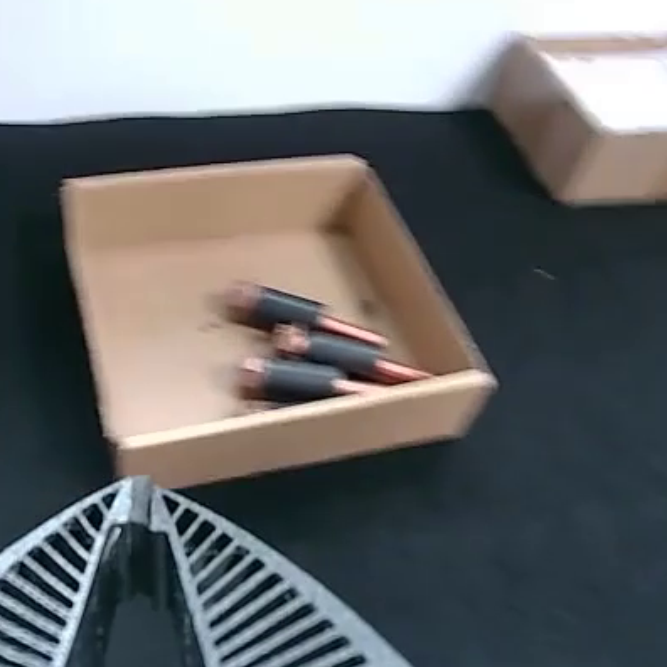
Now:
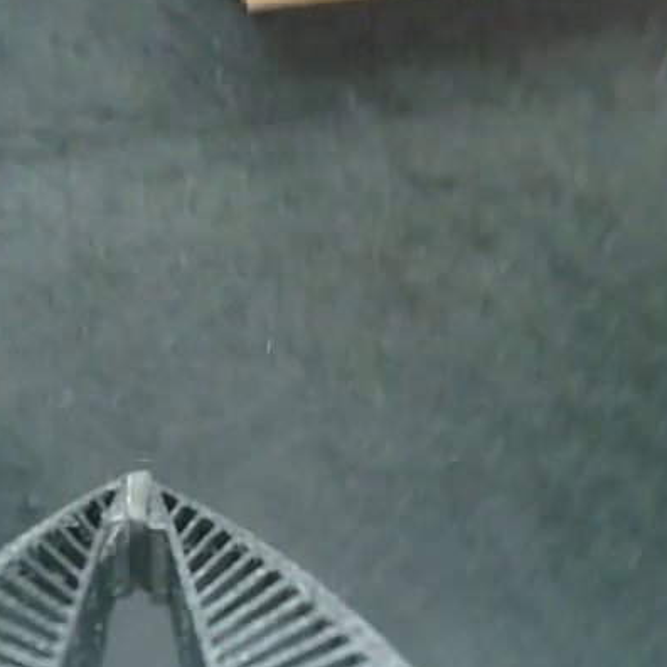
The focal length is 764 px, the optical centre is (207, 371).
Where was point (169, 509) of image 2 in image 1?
on the gripper
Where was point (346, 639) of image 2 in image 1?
on the gripper
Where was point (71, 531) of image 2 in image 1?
on the gripper
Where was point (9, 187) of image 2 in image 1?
out of view
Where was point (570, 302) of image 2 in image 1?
out of view
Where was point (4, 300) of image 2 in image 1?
out of view
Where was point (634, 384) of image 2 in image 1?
out of view
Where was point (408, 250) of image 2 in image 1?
out of view
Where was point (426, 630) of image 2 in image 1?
out of view
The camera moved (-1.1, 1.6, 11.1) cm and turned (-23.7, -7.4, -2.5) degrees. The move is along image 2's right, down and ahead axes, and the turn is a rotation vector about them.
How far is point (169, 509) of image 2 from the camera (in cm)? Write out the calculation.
In image 1: it moves with the camera, so can't triangulate
Depth ~ 12.2 cm
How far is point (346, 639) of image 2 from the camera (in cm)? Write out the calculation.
In image 1: it moves with the camera, so can't triangulate
Depth ~ 9.1 cm
